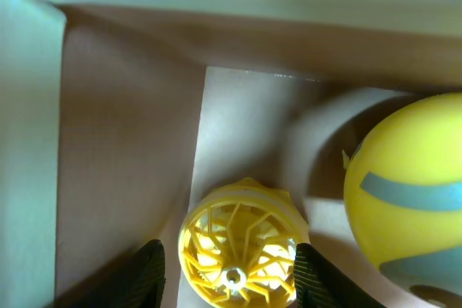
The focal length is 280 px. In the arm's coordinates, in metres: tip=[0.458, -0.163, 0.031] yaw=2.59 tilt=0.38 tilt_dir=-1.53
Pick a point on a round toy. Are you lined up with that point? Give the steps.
Round toy: pixel (424, 180)
Where the gripper would land: (231, 247)
Offset right in the picture: about 0.054 m
Offset up in the picture: about 0.031 m
Picture right, in the arm's axes = (cos(yaw), sin(yaw)) = (cos(2.59), sin(2.59)) = (-0.852, 0.524)
Picture up, in the arm's axes = (-sin(yaw), cos(yaw)) = (-0.524, -0.852)
Move = offset right * picture right + offset up * picture up = 0.054 * (-0.852, 0.524) + 0.031 * (-0.524, -0.852) = (-0.062, 0.002) m
Target = tip + move = (0.458, -0.163) + (-0.062, 0.002) = (0.396, -0.161) m
Length of the move = sqrt((-0.062)^2 + 0.002^2) = 0.062 m
Lined up (within 0.02 m)? 0.062 >= 0.02, so no
